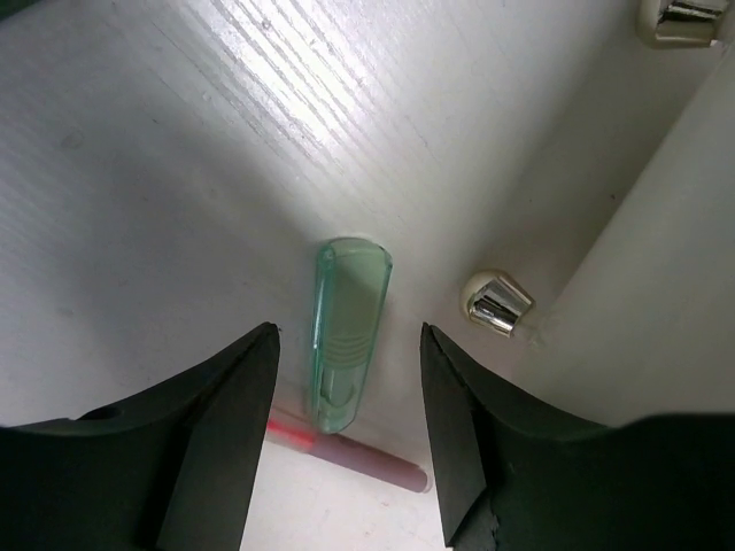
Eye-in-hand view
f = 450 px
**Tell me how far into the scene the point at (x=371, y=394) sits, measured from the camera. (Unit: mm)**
Around 204 mm.

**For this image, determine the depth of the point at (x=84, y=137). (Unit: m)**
Around 0.12 m.

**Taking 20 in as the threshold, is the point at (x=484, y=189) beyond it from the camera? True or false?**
False.

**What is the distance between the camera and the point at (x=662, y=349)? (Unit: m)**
Around 0.10 m.

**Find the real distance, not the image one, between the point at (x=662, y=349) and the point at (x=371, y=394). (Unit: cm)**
Around 13 cm.

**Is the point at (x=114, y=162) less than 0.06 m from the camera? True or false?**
False.

